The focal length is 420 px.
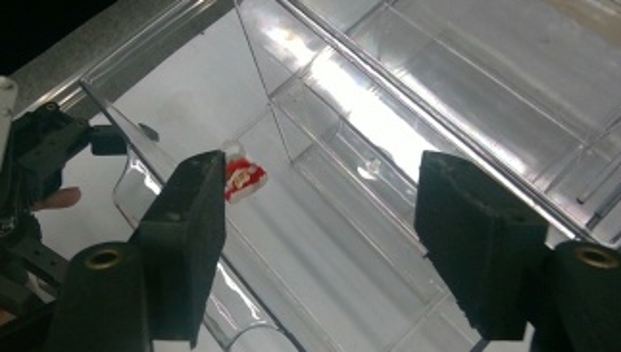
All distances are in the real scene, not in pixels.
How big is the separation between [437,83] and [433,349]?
0.208m

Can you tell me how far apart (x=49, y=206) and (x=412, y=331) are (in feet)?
0.870

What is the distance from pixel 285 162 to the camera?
354mm

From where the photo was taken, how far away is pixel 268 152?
35.7cm

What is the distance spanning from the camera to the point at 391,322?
30.5 cm

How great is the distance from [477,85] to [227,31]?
0.776 feet

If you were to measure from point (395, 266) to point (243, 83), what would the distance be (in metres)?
0.209

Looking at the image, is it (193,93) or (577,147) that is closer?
(577,147)

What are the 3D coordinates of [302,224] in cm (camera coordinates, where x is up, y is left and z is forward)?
(-3.8, 0.7, 33.5)

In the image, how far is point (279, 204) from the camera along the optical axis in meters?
0.341

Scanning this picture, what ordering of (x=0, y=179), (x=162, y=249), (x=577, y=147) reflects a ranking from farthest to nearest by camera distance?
(x=577, y=147)
(x=0, y=179)
(x=162, y=249)

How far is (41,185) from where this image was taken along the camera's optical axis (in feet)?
0.797

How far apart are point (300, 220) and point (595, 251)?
272mm

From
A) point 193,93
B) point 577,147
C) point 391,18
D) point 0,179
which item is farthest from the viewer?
point 193,93

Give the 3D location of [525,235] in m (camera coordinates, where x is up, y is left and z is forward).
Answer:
(-0.010, -0.036, 0.072)

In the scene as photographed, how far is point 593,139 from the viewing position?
316 mm

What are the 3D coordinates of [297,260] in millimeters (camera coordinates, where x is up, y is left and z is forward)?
(-65, 11, 325)

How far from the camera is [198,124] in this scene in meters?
0.373

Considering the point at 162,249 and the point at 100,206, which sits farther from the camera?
the point at 100,206

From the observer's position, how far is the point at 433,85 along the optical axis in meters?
0.358

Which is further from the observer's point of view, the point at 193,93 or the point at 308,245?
the point at 193,93

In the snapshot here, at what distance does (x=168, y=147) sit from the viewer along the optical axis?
1.207ft

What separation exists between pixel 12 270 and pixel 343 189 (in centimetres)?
22.7
